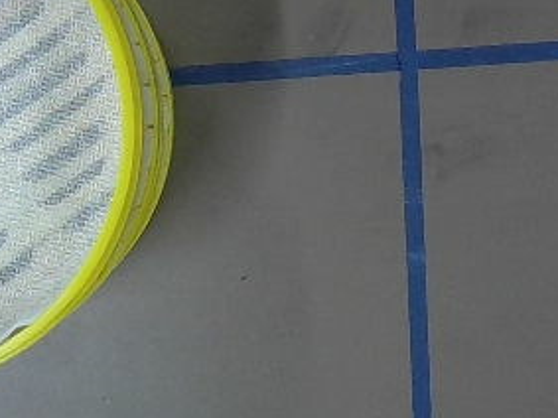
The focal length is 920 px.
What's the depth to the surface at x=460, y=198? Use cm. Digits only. 48.2
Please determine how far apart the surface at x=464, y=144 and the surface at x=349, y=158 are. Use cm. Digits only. 6.0
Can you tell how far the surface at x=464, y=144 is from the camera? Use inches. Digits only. 18.8
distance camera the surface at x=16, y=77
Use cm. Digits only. 38.7
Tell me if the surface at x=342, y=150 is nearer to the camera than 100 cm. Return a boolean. true
